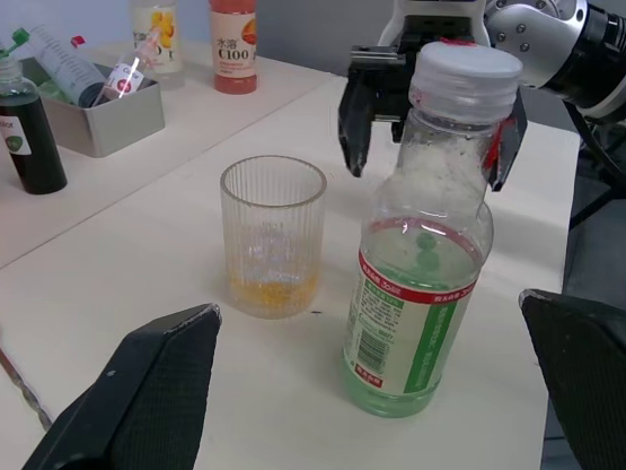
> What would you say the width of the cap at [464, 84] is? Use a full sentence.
Edge to edge, the cap at [464, 84] spans 1.5 inches.
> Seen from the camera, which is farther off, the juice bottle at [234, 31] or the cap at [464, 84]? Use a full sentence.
For the juice bottle at [234, 31] versus the cap at [464, 84], the deeper object is the juice bottle.
